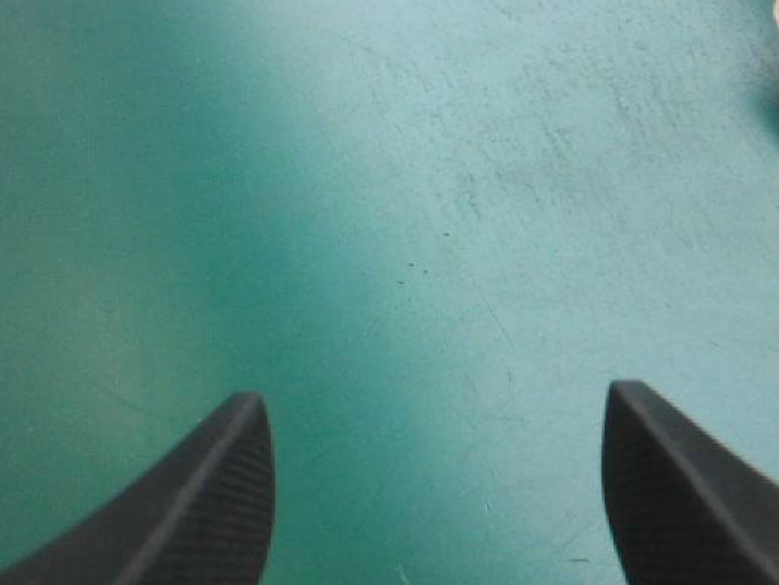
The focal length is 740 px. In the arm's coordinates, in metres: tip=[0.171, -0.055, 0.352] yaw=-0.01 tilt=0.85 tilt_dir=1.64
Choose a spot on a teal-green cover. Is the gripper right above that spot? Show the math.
Teal-green cover: at (406, 224)
Spot straight below the gripper: (491, 573)
Offset right in the image ≈ -0.042 m
Offset up in the image ≈ 0.206 m
Image right, in the arm's axes = (cos(yaw), sin(yaw)) = (cos(-0.01), sin(-0.01)) = (1.000, -0.010)
Image up, in the arm's axes = (-sin(yaw), cos(yaw)) = (0.010, 1.000)
Move = offset right * image right + offset up * image up = -0.042 * (1.000, -0.010) + 0.206 * (0.010, 1.000) = (-0.040, 0.206) m
New position = tip + move = (0.171, -0.055) + (-0.040, 0.206) = (0.131, 0.151) m
Distance to move = sqrt((-0.040)^2 + 0.206^2) = 0.210 m
Lined up (within 0.02 m)? 0.210 >= 0.02, so no
